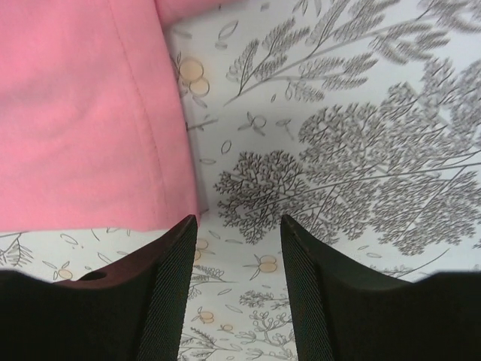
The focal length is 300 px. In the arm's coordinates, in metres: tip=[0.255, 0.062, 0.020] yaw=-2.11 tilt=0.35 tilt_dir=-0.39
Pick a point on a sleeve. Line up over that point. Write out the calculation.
Sleeve: pixel (173, 10)
Going straight down, the gripper lands at: (239, 207)
Error right in the image ≈ -0.024 m
Error up in the image ≈ 0.093 m
Image right, in the arm's axes = (cos(yaw), sin(yaw)) = (cos(-2.11), sin(-2.11)) = (-0.513, -0.858)
Image up, in the arm's axes = (-sin(yaw), cos(yaw)) = (0.858, -0.513)
Move = error right × image right + error up × image up = -0.024 × (-0.513, -0.858) + 0.093 × (0.858, -0.513) = (0.092, -0.027) m
Goal = tip + move = (0.255, 0.062) + (0.092, -0.027) = (0.347, 0.035) m
Distance to move = √(0.092² + (-0.027)²) = 0.096 m
Lined up before moving (within 0.02 m)? 0.096 ≥ 0.02, so no
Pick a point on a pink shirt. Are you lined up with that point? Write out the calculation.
Pink shirt: pixel (95, 153)
Going straight down, the gripper lands at: (239, 207)
Error right in the image ≈ -0.071 m
Error up in the image ≈ 0.031 m
Image right, in the arm's axes = (cos(yaw), sin(yaw)) = (cos(-2.11), sin(-2.11)) = (-0.513, -0.858)
Image up, in the arm's axes = (-sin(yaw), cos(yaw)) = (0.858, -0.513)
Move = error right × image right + error up × image up = -0.071 × (-0.513, -0.858) + 0.031 × (0.858, -0.513) = (0.063, 0.045) m
Goal = tip + move = (0.255, 0.062) + (0.063, 0.045) = (0.318, 0.107) m
Distance to move = √(0.063² + 0.045²) = 0.077 m
Lined up (within 0.02 m)? 0.077 ≥ 0.02, so no
